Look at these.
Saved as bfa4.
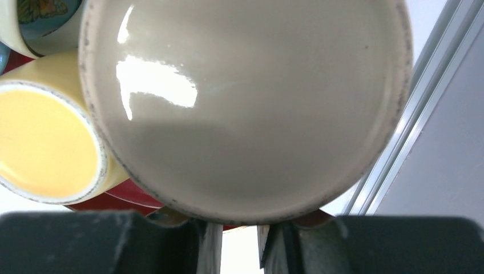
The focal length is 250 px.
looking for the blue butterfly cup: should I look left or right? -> left
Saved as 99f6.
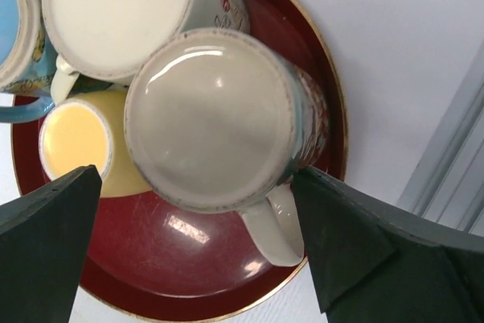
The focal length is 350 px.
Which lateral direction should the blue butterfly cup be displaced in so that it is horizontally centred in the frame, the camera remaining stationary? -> right
